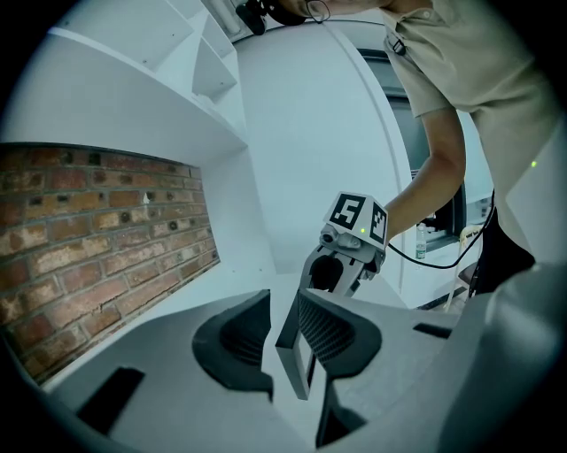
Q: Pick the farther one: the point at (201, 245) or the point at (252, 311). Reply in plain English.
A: That's the point at (201, 245).
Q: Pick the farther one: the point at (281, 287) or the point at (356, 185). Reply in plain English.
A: That's the point at (356, 185).
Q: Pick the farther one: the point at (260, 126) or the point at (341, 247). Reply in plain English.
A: That's the point at (260, 126).
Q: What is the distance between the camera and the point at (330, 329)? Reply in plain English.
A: The camera is 6.9cm from the point at (330, 329).
